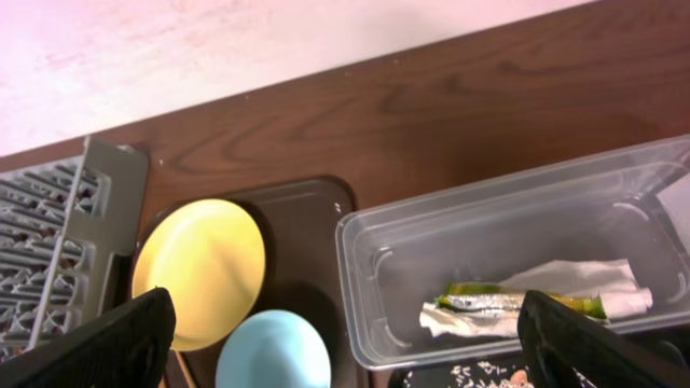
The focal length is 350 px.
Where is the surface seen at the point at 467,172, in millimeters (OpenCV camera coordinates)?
(149, -23, 414)

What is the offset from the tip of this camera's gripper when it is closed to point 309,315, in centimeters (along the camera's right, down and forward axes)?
(-3.6, 10.4, 30.0)

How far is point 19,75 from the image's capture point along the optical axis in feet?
1.59

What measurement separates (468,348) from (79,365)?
0.982 feet

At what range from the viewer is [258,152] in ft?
1.66

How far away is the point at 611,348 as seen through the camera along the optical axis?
0.07 m

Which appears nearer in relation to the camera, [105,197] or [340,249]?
[340,249]

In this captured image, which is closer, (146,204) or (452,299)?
(452,299)

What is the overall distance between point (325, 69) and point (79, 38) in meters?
0.32

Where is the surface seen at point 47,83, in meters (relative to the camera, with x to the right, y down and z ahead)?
(-0.425, -0.158, 0.501)

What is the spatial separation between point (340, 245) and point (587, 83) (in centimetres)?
36.6

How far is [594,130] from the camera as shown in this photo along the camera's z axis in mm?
395

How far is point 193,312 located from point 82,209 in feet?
0.64

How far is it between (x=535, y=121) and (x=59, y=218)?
0.68m

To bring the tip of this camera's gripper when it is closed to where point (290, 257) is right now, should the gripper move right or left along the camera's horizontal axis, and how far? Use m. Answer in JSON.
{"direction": "left", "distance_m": 0.063}

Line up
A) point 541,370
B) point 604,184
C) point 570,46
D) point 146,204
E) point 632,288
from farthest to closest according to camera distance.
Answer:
point 146,204 > point 570,46 > point 604,184 > point 632,288 > point 541,370

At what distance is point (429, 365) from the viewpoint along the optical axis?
345 mm

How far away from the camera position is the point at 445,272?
1.214 ft

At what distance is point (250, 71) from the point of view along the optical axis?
522 millimetres

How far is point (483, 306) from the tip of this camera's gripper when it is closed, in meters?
0.27

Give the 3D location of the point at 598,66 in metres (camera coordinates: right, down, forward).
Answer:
(0.316, -0.155, 0.426)

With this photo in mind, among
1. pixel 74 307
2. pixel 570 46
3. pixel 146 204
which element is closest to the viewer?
pixel 74 307

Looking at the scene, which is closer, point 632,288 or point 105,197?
point 632,288

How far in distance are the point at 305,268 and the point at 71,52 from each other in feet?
1.38

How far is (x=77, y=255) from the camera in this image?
420 mm

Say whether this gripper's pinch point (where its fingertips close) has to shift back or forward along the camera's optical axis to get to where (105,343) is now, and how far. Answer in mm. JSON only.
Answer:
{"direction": "back", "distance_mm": 25}

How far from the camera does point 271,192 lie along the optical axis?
472 millimetres
